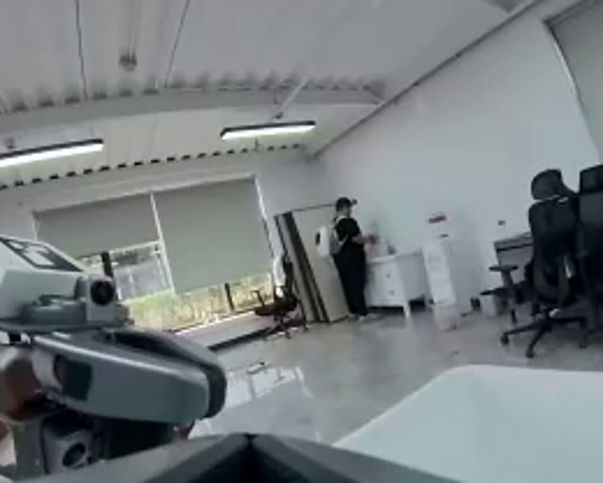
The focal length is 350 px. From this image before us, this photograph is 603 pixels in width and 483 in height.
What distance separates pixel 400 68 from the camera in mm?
3866

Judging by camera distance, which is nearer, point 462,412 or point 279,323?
point 462,412

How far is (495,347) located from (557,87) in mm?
2358

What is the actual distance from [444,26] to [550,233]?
226.7 cm

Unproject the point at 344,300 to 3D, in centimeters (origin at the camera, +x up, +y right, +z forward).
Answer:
(-88.1, 65.3, 516.0)

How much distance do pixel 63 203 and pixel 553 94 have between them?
5.614 metres

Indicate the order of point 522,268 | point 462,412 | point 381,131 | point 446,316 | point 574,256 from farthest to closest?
1. point 381,131
2. point 446,316
3. point 522,268
4. point 574,256
5. point 462,412

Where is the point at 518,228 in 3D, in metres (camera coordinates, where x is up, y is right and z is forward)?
(0.151, 2.209, 3.311)

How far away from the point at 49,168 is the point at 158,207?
1527 mm

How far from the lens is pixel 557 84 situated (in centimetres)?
271.4

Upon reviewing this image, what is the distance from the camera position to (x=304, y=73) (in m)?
3.425

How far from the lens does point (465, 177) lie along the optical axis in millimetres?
3716

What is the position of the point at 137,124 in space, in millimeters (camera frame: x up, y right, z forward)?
(1303, -1743, 3431)

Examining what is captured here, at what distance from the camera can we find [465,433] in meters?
0.976

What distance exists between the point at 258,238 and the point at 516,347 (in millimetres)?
3752

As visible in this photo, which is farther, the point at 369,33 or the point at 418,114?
the point at 418,114

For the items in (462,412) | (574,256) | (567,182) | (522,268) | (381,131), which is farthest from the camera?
(381,131)

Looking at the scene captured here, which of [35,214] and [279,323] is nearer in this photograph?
[35,214]

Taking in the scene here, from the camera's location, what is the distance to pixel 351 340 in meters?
3.828

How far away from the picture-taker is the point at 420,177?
165.35 inches

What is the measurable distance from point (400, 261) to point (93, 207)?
4115mm

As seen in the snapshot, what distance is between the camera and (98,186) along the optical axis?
13.725 ft

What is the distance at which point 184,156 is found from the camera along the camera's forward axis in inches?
188.99
